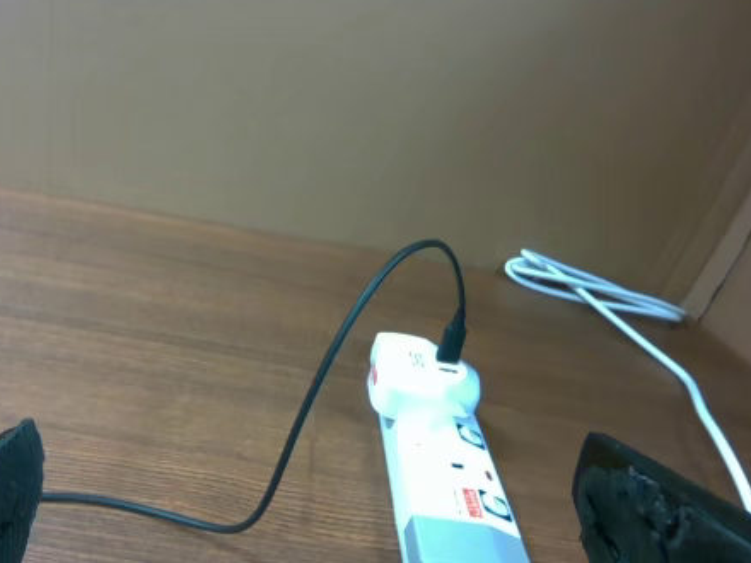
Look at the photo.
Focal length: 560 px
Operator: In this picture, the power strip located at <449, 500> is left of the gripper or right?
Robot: right
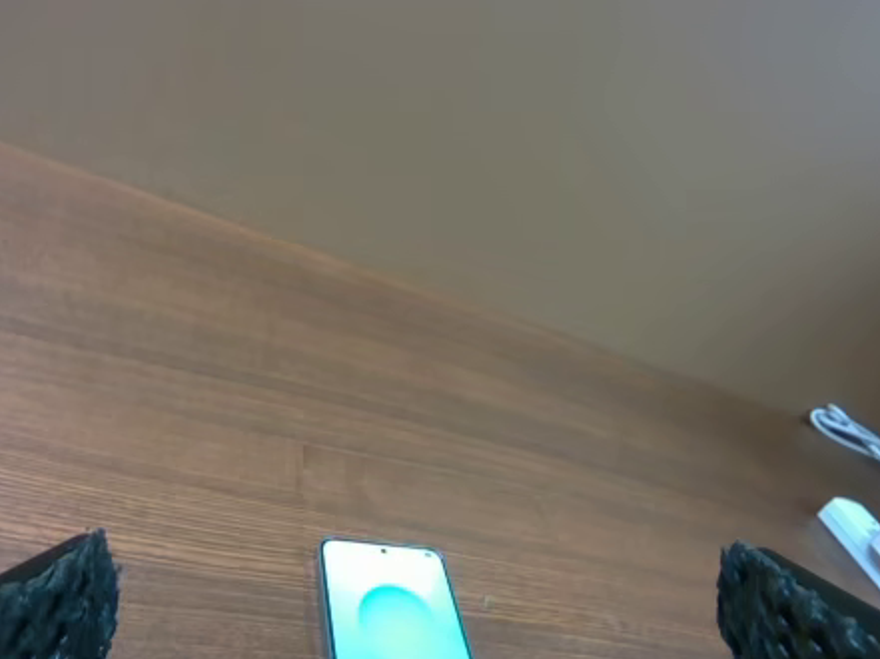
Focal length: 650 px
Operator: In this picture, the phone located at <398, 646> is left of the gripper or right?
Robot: left
